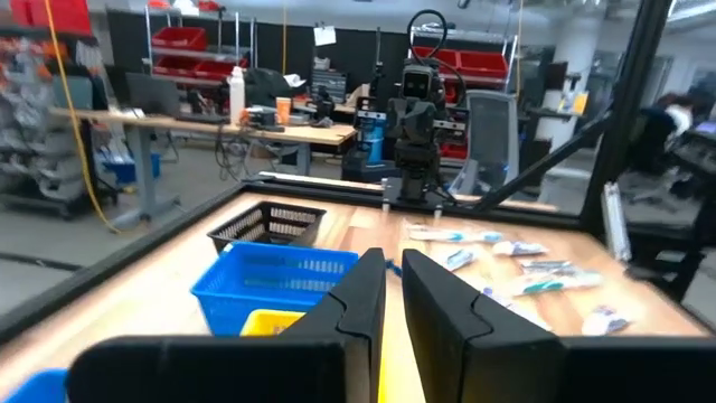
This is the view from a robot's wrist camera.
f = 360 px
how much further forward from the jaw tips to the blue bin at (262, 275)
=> 27.8 centimetres.
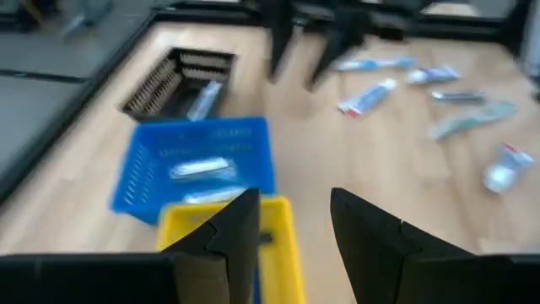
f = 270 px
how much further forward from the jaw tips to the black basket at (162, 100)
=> 31.0 centimetres.
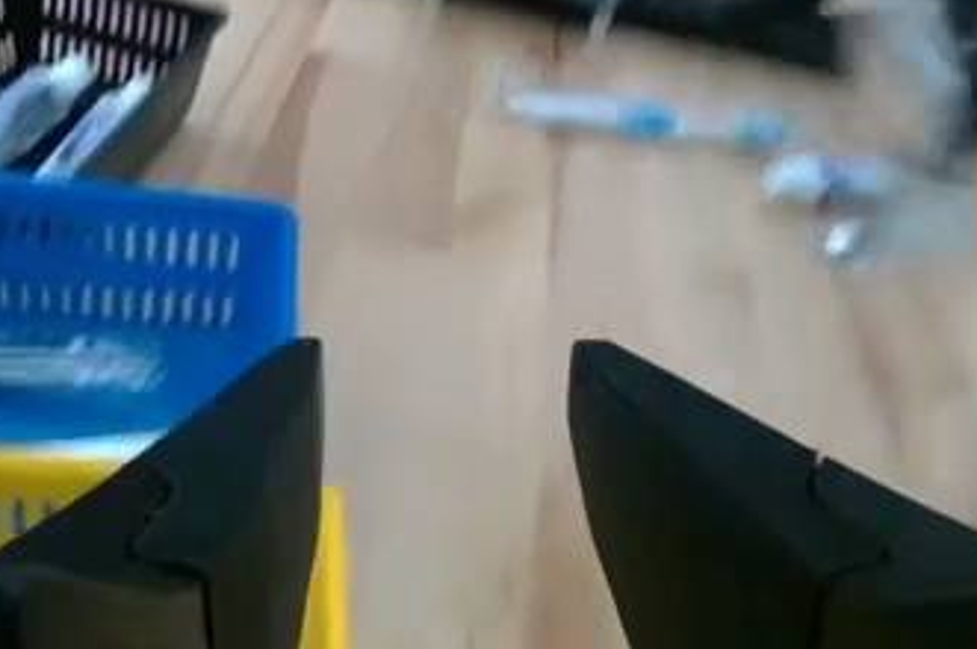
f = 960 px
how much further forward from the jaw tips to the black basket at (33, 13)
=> 36.1 centimetres.
